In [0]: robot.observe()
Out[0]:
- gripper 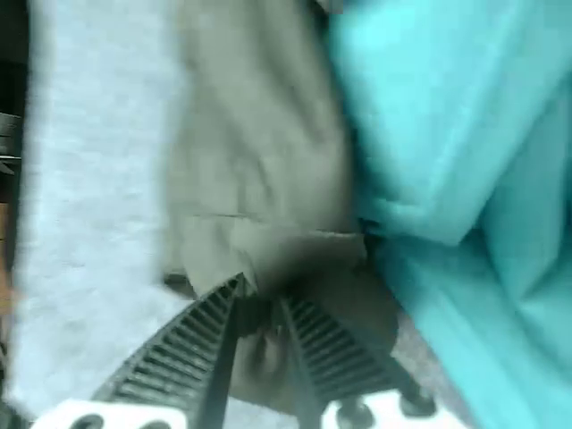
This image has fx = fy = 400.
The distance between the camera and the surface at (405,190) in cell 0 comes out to 0.12 meters.
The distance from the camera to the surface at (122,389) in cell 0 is 0.08 meters.
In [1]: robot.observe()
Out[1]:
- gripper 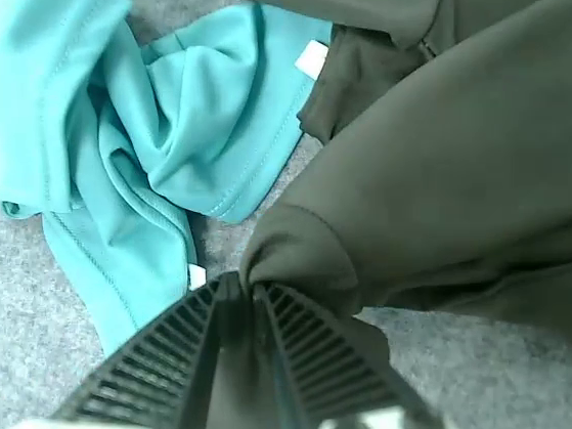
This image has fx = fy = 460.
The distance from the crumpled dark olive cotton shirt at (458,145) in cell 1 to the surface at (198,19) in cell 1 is 0.15 meters.
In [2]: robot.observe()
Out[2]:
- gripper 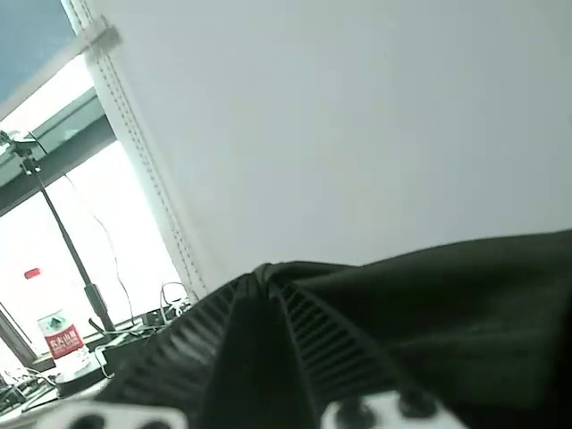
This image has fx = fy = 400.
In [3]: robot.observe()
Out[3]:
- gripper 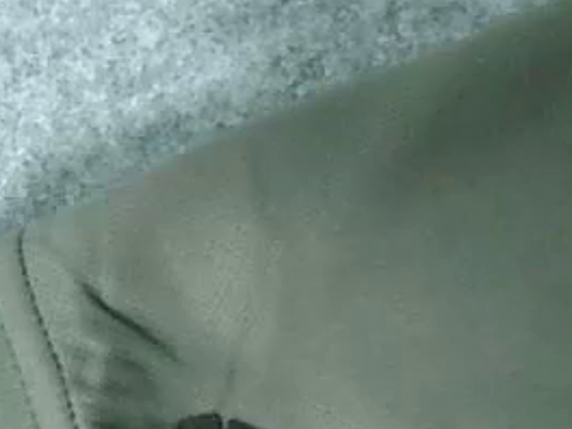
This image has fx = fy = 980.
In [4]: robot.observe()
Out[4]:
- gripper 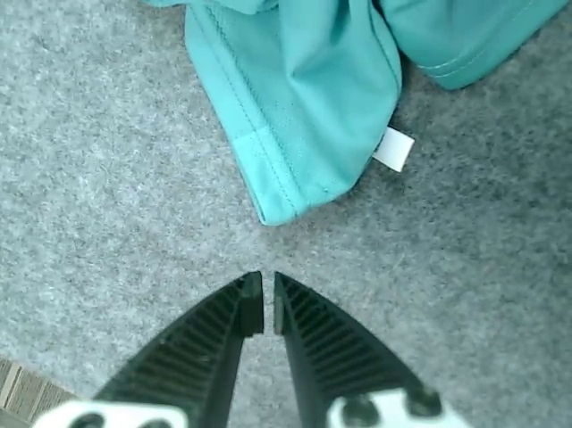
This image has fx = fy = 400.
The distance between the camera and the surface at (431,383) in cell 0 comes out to 0.17 meters.
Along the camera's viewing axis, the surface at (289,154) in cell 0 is 0.12 meters out.
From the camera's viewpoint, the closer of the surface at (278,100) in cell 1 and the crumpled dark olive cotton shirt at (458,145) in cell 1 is the crumpled dark olive cotton shirt at (458,145) in cell 1.
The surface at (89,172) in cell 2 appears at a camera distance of 0.92 meters.
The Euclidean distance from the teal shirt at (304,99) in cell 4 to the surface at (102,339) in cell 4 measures 0.16 meters.
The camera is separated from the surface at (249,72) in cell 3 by 0.19 meters.
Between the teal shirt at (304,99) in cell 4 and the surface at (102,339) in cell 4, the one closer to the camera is the teal shirt at (304,99) in cell 4.
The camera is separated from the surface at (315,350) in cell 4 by 0.10 meters.
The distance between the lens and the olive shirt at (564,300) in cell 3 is 0.19 meters.
